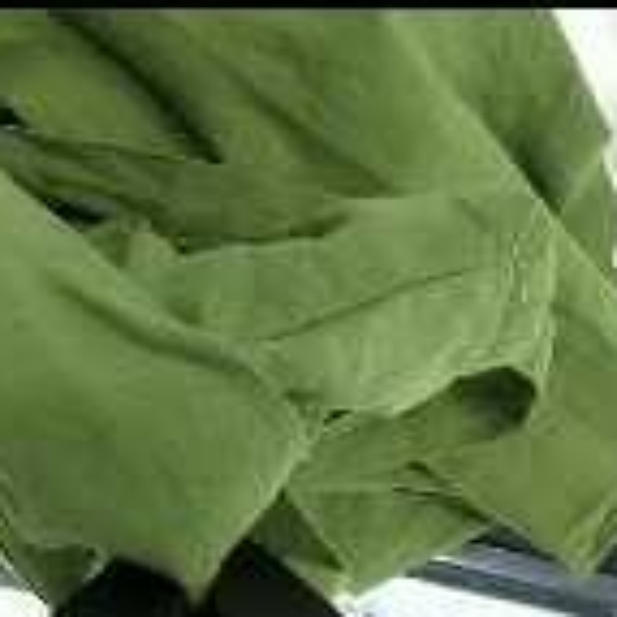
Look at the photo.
The camera is separated from the surface at (15, 71) by 34.2 cm.
The 3D distance between the surface at (567, 489) and the surface at (15, 75) comes to 25.4 cm.
Along the camera's viewing axis, the surface at (567, 489) is 38.9 cm out.
The range from the camera to the surface at (157, 183) is 32.1 cm.
The surface at (144, 58) lies at roughly 33.9 cm from the camera.
The real-world distance between the surface at (157, 183) and the surface at (610, 416) is approximately 18.8 cm.
